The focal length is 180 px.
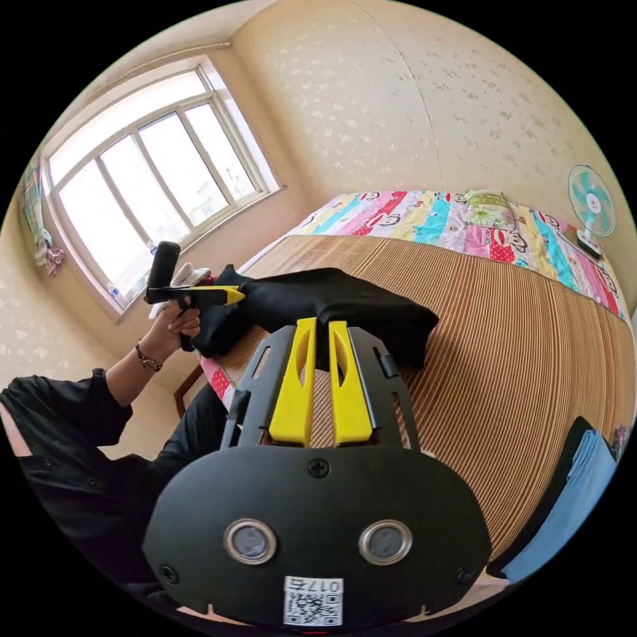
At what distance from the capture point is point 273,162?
4.946 ft

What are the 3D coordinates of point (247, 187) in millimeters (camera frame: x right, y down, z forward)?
(-795, -1581, 1676)

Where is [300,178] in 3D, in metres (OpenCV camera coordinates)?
(-0.206, -1.731, 1.770)

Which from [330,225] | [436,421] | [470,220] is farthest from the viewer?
[330,225]

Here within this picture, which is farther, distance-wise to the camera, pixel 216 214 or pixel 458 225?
pixel 216 214

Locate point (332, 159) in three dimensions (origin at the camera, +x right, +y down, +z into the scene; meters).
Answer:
(0.140, -1.643, 1.389)

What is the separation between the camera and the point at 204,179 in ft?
4.268

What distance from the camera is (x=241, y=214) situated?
153.4cm

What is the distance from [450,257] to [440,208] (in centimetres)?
57.7

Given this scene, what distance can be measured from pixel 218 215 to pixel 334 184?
1235 mm

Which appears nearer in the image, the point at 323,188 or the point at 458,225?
the point at 458,225

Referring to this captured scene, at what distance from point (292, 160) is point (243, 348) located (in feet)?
7.168

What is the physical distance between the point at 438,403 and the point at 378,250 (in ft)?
2.249

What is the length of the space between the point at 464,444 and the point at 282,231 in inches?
85.25

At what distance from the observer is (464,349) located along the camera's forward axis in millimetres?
392

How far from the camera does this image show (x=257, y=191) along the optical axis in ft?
5.745

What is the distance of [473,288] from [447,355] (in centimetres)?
28.2

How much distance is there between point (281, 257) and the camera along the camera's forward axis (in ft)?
3.696

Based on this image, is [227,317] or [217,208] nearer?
[227,317]

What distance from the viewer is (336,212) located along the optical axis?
1358mm

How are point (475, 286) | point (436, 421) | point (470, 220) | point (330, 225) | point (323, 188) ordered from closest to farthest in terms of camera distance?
1. point (436, 421)
2. point (475, 286)
3. point (470, 220)
4. point (330, 225)
5. point (323, 188)

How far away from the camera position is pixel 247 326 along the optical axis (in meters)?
0.713

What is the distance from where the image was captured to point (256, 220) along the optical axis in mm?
1652
